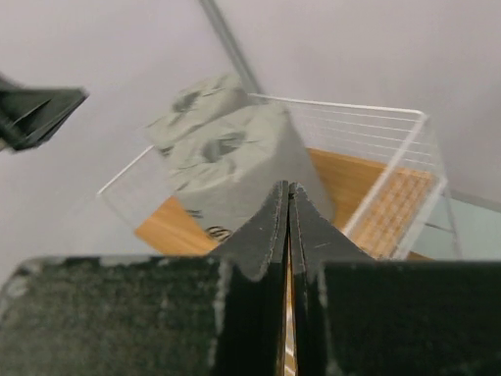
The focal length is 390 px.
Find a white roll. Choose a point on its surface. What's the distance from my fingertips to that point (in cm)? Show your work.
Where the fingertips would meet: at (286, 185), depth ≈ 14.9 cm
White roll: at (215, 96), depth ≈ 38.3 cm
Forward = object depth - fingertip depth = 38.3 - 14.9 = 23.4 cm
Right of the fingertips ≈ -7.3 cm
Down from the fingertips ≈ -6.1 cm
Total distance = sqrt(forward^2 + right^2 + down^2) = sqrt(23.4^2 + (-7.3)^2 + (-6.1)^2) = 25.3 cm
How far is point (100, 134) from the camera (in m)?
0.865
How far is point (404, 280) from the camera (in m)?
0.034
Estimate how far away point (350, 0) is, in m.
0.678
